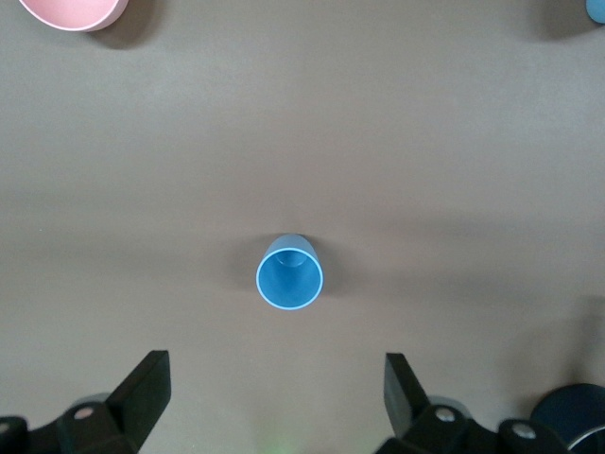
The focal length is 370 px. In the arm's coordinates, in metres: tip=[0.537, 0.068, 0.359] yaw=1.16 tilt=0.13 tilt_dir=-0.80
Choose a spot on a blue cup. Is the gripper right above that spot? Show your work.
Blue cup: at (289, 272)
Spot straight below the gripper: (307, 211)
Error right in the picture ~ -0.025 m
Error up in the picture ~ -0.085 m
Picture right, in the arm's axes = (cos(yaw), sin(yaw)) = (cos(1.16), sin(1.16)) = (0.399, 0.917)
Picture up, in the arm's axes = (-sin(yaw), cos(yaw)) = (-0.917, 0.399)
Move = error right * picture right + error up * picture up = -0.025 * (0.399, 0.917) + (-0.085) * (-0.917, 0.399) = (0.068, -0.057) m
Target = tip + move = (0.537, 0.068) + (0.068, -0.057) = (0.605, 0.011) m
Distance to move = sqrt(0.068**2 + (-0.057)**2) = 0.089 m
Lined up (within 0.02 m)? 0.089 >= 0.02, so no
